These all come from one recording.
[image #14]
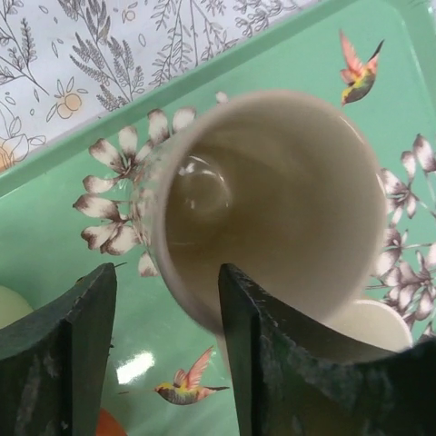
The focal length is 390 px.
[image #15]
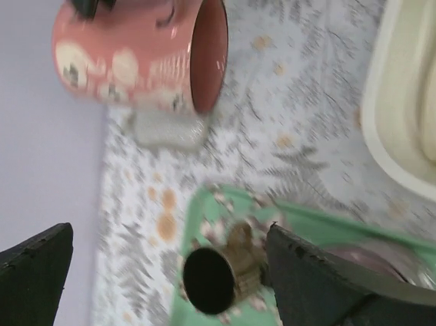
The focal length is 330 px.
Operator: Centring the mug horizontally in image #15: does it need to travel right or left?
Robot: right
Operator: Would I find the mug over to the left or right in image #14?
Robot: right
